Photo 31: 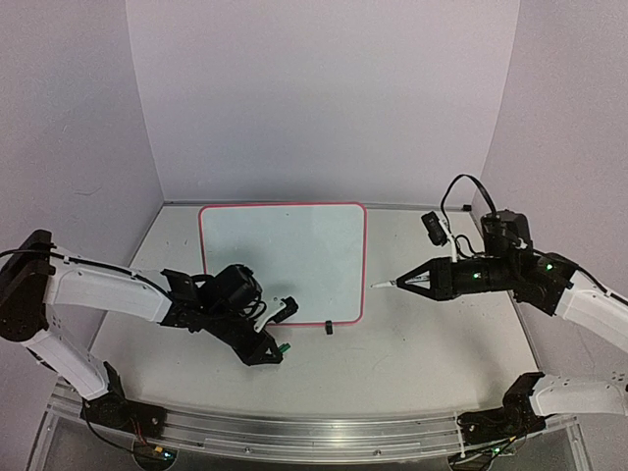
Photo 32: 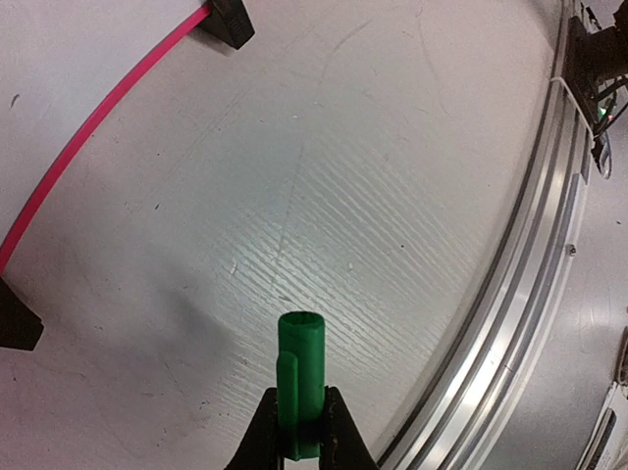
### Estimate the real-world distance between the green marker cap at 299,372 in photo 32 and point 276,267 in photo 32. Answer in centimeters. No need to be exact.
8 cm

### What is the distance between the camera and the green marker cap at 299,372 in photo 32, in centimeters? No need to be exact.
7 cm

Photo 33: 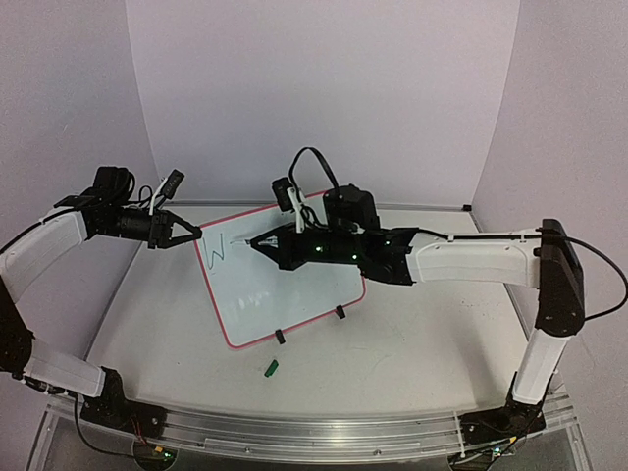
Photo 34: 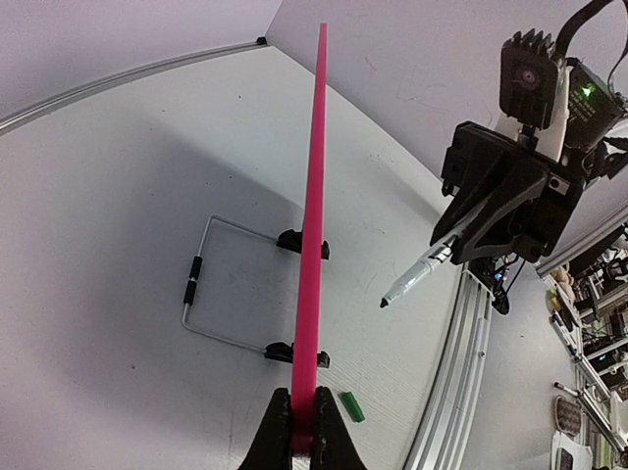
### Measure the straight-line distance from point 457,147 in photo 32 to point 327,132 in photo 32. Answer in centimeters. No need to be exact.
9 cm

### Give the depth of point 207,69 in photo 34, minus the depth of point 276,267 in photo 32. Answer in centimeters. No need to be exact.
47 cm

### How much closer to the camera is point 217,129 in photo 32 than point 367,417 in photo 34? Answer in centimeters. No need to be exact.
22 cm

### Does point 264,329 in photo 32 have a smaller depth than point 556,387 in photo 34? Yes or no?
yes

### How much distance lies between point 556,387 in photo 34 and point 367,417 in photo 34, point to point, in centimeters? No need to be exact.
57 cm

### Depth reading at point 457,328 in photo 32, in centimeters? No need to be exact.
19 cm

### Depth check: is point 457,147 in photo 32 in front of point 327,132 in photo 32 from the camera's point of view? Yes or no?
no

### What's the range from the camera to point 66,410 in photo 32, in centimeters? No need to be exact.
11 cm

